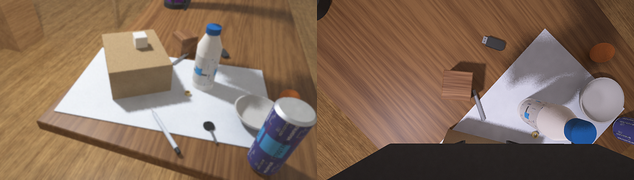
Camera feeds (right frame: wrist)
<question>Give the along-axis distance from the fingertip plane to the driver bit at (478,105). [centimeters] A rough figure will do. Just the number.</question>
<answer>14</answer>
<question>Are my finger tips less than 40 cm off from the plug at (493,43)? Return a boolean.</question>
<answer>True</answer>
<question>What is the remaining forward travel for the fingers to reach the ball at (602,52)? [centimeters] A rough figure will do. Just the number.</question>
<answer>12</answer>
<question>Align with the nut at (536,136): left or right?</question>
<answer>right</answer>
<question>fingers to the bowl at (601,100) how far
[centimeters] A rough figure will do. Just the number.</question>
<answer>31</answer>
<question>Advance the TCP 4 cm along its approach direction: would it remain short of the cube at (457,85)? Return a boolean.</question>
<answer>True</answer>
